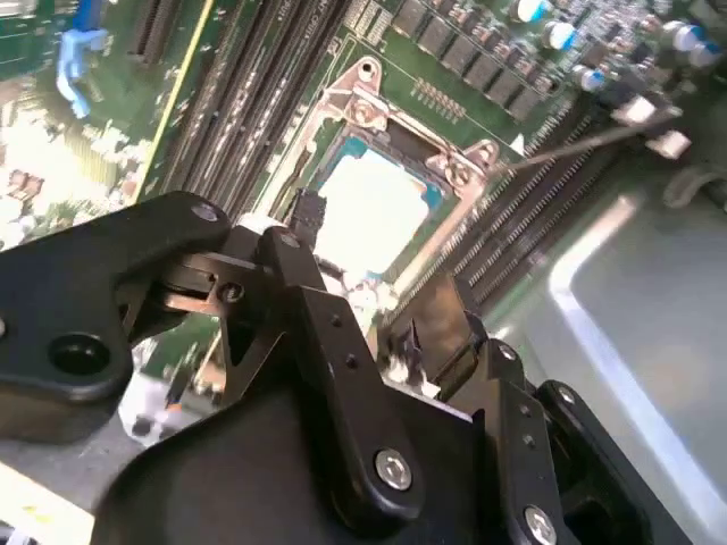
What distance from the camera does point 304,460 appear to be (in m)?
0.065

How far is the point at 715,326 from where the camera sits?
14.2cm

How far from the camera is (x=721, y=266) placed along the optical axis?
0.487 feet

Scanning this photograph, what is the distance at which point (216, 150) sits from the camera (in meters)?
0.171

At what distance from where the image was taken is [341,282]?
0.203 metres

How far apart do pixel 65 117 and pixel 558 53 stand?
0.595 feet

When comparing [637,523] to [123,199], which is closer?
[637,523]

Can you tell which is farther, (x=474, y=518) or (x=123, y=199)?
(x=123, y=199)

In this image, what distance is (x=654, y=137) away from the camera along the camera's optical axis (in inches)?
6.44

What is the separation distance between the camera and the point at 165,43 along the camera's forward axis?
0.150 m

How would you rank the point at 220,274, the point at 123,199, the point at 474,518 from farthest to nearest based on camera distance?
the point at 123,199 > the point at 220,274 > the point at 474,518

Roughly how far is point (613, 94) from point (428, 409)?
0.133 metres

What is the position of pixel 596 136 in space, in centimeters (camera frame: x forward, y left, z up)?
(17.4, -9.2, 5.3)

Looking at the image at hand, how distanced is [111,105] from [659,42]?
0.652ft

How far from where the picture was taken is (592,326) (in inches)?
7.14

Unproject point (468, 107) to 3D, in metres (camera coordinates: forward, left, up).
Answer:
(0.168, -0.040, 0.062)

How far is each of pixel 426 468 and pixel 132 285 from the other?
0.059 meters

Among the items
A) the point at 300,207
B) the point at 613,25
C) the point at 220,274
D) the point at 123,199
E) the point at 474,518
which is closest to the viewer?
the point at 474,518

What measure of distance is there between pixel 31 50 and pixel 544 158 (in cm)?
17.6

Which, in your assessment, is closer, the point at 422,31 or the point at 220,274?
the point at 220,274

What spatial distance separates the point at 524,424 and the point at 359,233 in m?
0.115

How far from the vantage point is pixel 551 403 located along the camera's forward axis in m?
0.111

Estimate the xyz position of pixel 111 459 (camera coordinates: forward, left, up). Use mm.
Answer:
(58, 33, -25)
